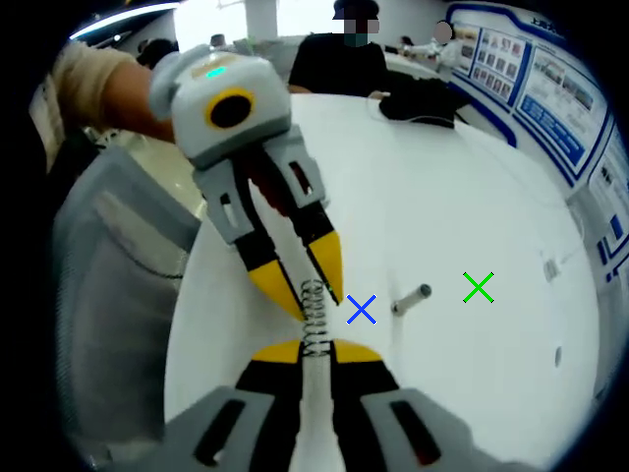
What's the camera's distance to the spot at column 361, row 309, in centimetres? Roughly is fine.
19cm

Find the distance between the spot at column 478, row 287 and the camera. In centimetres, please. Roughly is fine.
20cm

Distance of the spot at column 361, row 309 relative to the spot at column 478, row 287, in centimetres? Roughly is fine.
16cm

